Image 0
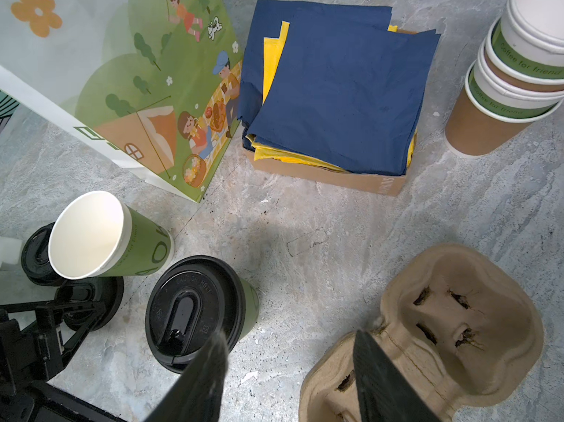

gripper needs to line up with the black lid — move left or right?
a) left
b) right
a
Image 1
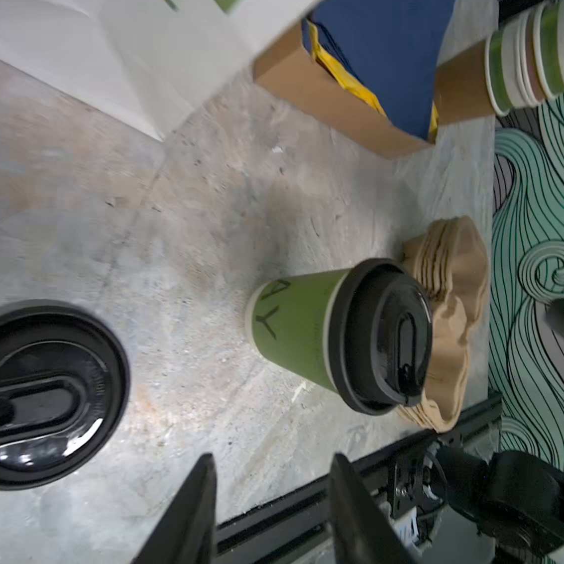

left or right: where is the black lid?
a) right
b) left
a
